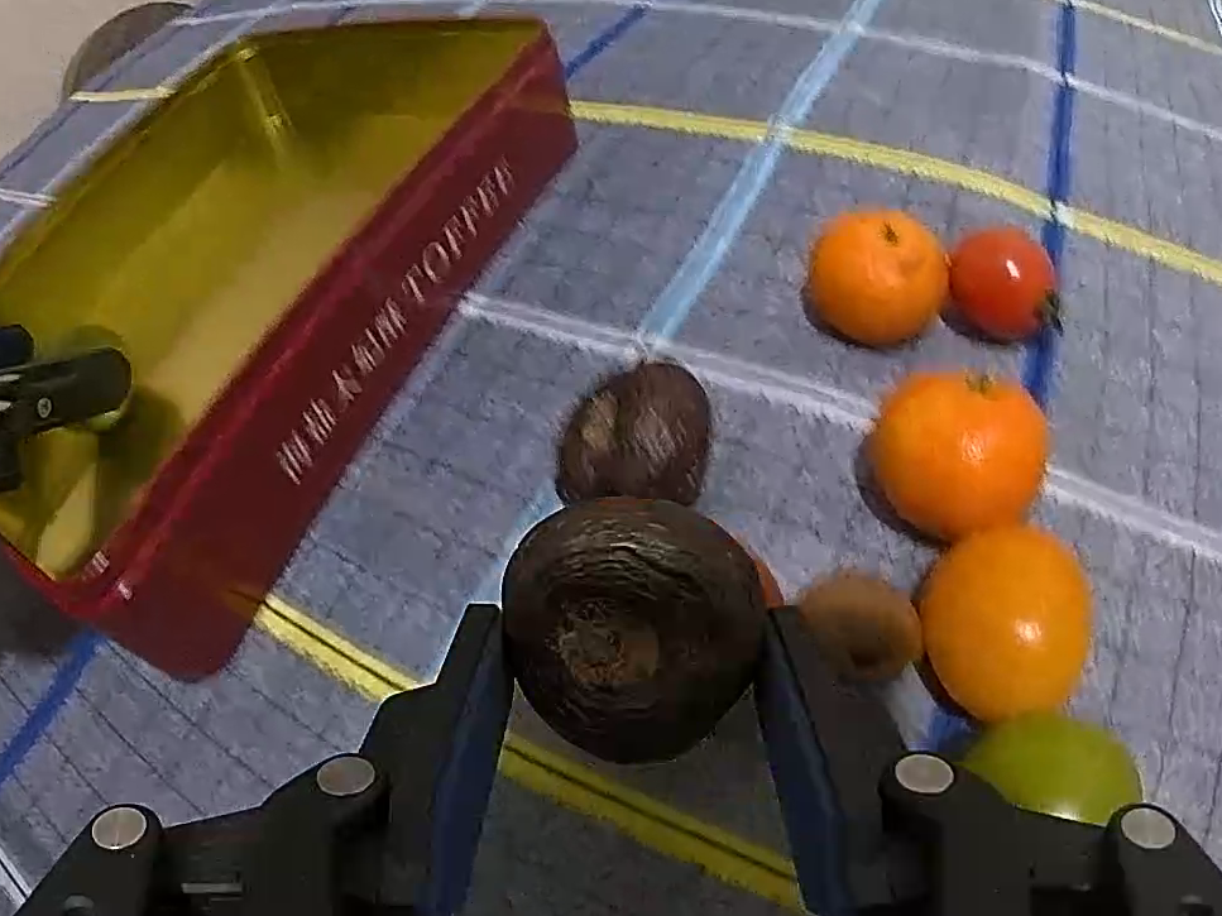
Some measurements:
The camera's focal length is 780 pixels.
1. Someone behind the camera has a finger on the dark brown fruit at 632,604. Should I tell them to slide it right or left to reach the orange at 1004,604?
Right
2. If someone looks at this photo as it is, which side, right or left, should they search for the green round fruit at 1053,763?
Right
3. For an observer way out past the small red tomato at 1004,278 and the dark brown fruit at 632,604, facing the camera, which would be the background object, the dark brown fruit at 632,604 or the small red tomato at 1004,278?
The dark brown fruit
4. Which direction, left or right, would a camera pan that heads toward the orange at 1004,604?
Right
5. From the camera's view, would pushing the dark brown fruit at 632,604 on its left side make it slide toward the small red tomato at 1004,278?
Yes
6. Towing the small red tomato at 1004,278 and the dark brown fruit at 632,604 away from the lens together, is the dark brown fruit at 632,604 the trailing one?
Yes
